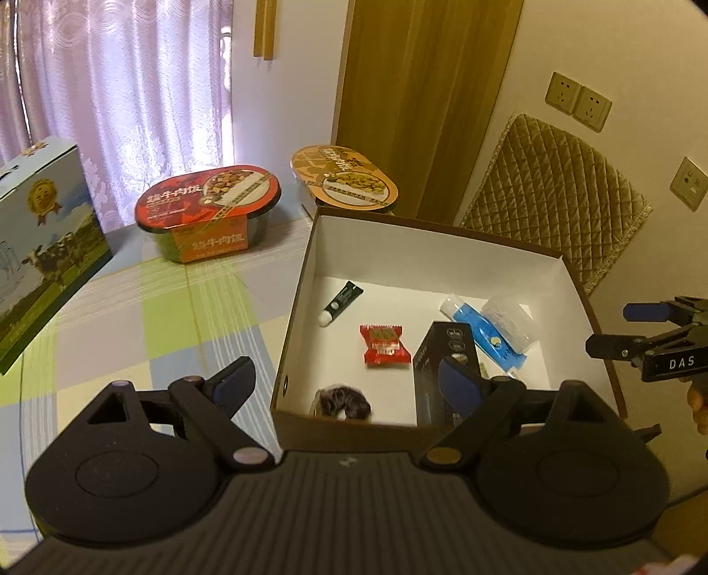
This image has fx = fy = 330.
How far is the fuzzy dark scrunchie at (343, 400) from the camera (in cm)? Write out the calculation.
True size ≈ 5.6 cm
Edges: (313, 400), (370, 405)
Size in pixels = √((370 − 313)² + (405 − 400)²) = 57 px
Distance from the camera = focal length × true size ÷ size in pixels = 330 × 5.6 ÷ 57 = 32.4 cm
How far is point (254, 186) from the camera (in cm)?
43.5
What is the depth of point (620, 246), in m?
0.54
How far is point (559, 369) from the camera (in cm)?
36.2
